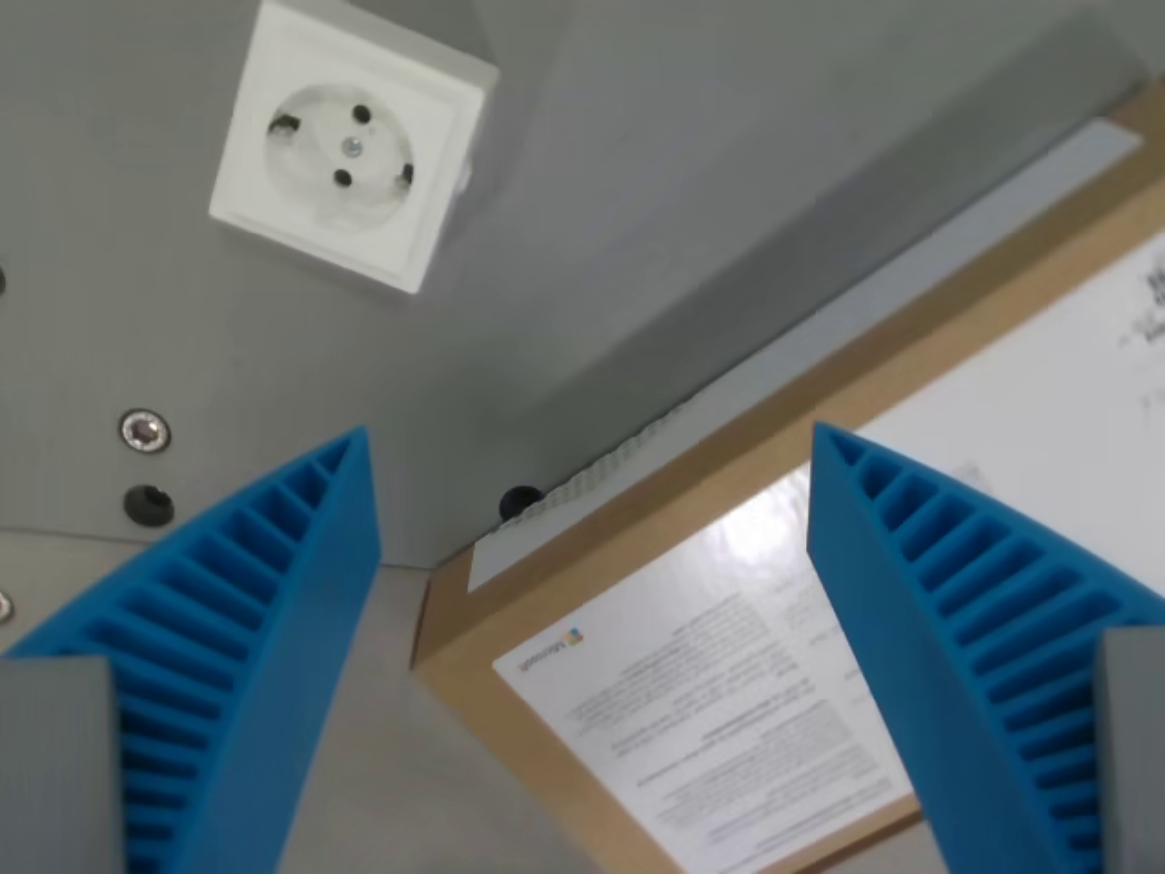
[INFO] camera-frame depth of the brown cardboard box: 14 in.
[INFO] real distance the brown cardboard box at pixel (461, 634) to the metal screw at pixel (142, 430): 5 in.
